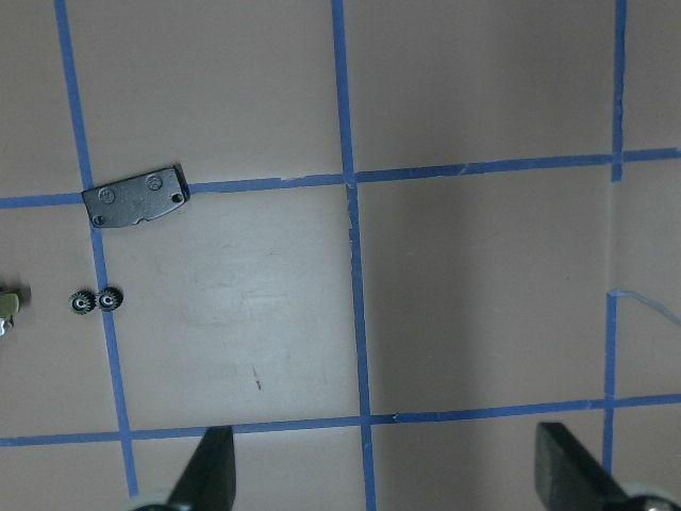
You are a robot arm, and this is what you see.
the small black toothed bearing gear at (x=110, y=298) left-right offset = left: 23.3 cm
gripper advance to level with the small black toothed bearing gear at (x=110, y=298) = 29.9 cm
